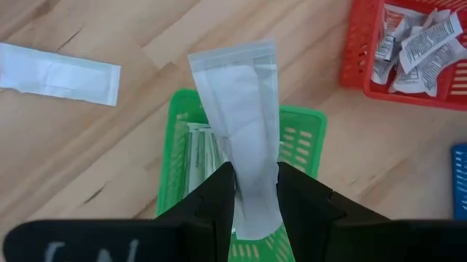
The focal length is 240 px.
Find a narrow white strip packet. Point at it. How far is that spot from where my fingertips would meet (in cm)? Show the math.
Where the fingertips would meet: pixel (257, 174), depth ≈ 11.0 cm
Narrow white strip packet: pixel (38, 72), depth ≈ 18.2 cm
Ahead = object depth - fingertip depth = 18.2 - 11.0 = 7.2 cm
Right of the fingertips ≈ -16.4 cm
Down from the fingertips ≈ -6.6 cm
Distance = √(ahead² + right² + down²) = √(7.2² + (-16.4)² + (-6.6)²) = 19.1 cm
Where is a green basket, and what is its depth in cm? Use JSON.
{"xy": [302, 120], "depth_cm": 18.3}
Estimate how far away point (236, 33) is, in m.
0.206
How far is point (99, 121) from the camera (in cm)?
19.9
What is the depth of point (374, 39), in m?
0.168
